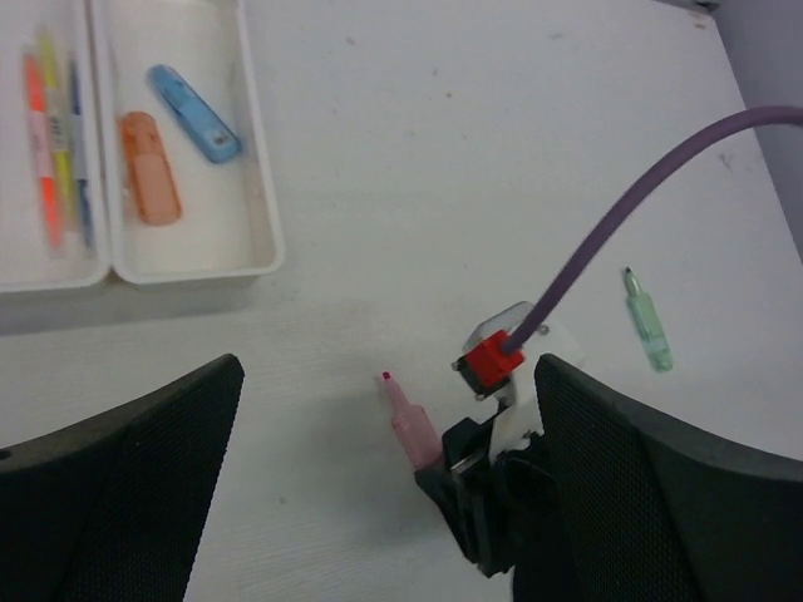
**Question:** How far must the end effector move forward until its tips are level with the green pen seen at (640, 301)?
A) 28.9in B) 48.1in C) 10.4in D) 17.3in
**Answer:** C)

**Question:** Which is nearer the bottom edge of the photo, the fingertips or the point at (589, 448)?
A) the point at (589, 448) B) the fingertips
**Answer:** A)

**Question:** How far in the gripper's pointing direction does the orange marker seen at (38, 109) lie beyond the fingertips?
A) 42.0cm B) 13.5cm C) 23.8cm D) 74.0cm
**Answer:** C)

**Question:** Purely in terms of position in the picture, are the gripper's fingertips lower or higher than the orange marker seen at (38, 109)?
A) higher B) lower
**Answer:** B)

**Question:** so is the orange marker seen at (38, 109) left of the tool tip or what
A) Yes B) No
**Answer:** A)

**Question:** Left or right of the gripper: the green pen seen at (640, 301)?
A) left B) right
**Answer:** B)

